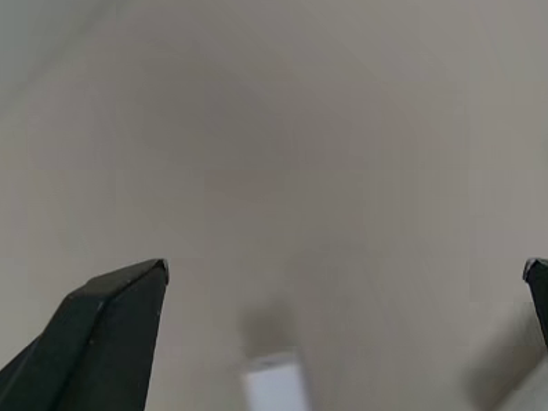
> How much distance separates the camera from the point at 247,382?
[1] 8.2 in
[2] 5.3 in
1
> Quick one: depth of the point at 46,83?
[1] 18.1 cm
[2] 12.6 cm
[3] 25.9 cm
3
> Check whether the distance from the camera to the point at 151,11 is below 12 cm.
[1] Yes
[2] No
2
